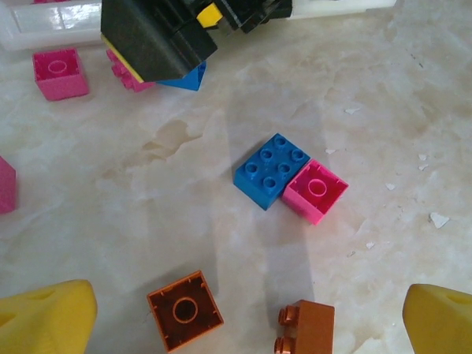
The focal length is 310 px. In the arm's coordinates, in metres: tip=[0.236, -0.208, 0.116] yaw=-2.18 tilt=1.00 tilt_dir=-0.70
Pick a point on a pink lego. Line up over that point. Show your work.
Pink lego: at (316, 188)
Spot straight below the gripper: (223, 332)
Offset right in the image ~ 0.057 m
Offset up in the image ~ 0.088 m
Image right, in the arm's axes = (cos(yaw), sin(yaw)) = (cos(-2.18), sin(-2.18)) = (-0.572, -0.820)
Image up, in the arm's axes = (-sin(yaw), cos(yaw)) = (0.820, -0.572)
Move = offset right * image right + offset up * image up = 0.057 * (-0.572, -0.820) + 0.088 * (0.820, -0.572) = (0.040, -0.097) m
Goal = tip + move = (0.236, -0.208) + (0.040, -0.097) = (0.276, -0.305) m
Length of the move = sqrt(0.040**2 + (-0.097)**2) = 0.105 m
Lined up before the move (within 0.02 m)? 0.105 >= 0.02, so no
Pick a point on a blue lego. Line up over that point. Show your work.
Blue lego: at (266, 173)
Spot straight below the gripper: (223, 332)
Offset right in the image ~ 0.023 m
Offset up in the image ~ 0.099 m
Image right, in the arm's axes = (cos(yaw), sin(yaw)) = (cos(-2.18), sin(-2.18)) = (-0.572, -0.820)
Image up, in the arm's axes = (-sin(yaw), cos(yaw)) = (0.820, -0.572)
Move = offset right * image right + offset up * image up = 0.023 * (-0.572, -0.820) + 0.099 * (0.820, -0.572) = (0.068, -0.075) m
Goal = tip + move = (0.236, -0.208) + (0.068, -0.075) = (0.304, -0.283) m
Length of the move = sqrt(0.068**2 + (-0.075)**2) = 0.101 m
Lined up before the move (within 0.02 m)? 0.101 >= 0.02, so no
